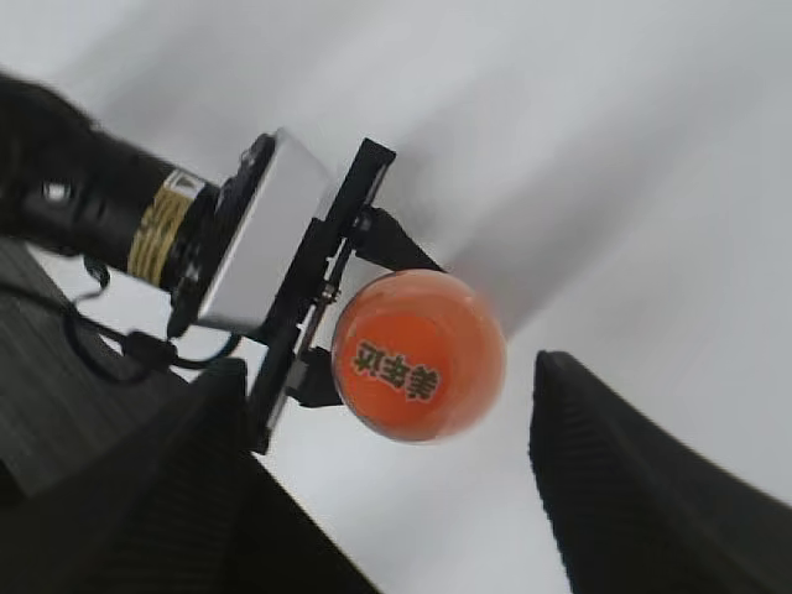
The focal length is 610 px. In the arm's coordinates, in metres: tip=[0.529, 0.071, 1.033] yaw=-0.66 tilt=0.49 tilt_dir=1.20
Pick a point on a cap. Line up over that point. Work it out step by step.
Cap: at (420, 357)
Going straight down, the gripper lands at: (408, 382)
Error right in the picture ~ 0.003 m
Error up in the picture ~ 0.006 m
Picture right, in the arm's axes = (cos(yaw), sin(yaw)) = (cos(-0.66), sin(-0.66)) = (0.790, -0.613)
Picture up, in the arm's axes = (-sin(yaw), cos(yaw)) = (0.613, 0.790)
Move = error right * picture right + error up * picture up = 0.003 * (0.790, -0.613) + 0.006 * (0.613, 0.790) = (0.006, 0.003) m
Target = tip + move = (0.529, 0.071) + (0.006, 0.003) = (0.535, 0.074) m
Distance to move = sqrt(0.006**2 + 0.003**2) = 0.007 m
Lined up before moving (within 0.02 m)? 0.007 < 0.02, so yes
